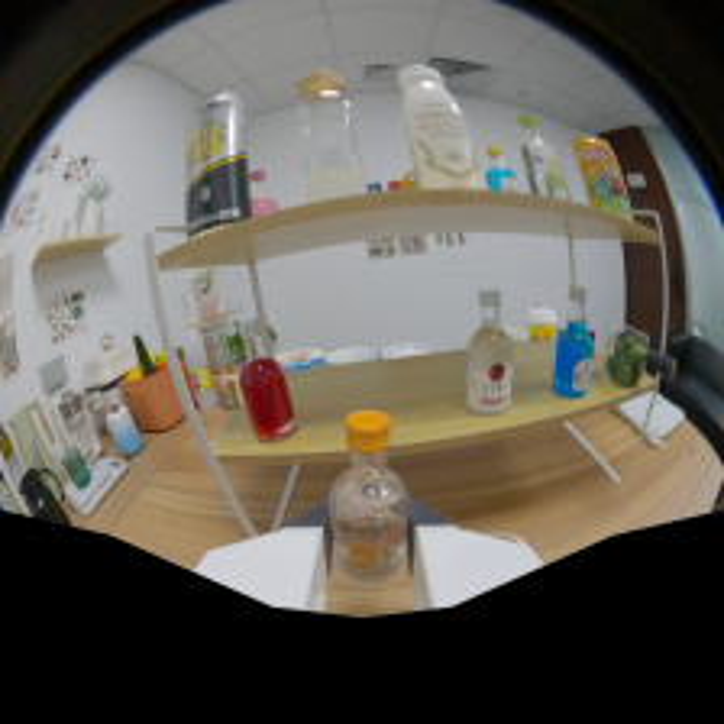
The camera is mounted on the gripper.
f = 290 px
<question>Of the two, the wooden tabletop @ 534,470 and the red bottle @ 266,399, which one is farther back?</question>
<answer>wooden tabletop</answer>
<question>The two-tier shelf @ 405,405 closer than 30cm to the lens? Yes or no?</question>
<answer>Yes.</answer>
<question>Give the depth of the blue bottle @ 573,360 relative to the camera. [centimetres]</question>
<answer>19.4</answer>
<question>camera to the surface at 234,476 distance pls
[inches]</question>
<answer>16.3</answer>
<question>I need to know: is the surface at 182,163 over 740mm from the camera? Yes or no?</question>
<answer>Yes.</answer>
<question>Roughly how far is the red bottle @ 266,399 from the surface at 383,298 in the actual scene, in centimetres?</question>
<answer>184.1</answer>
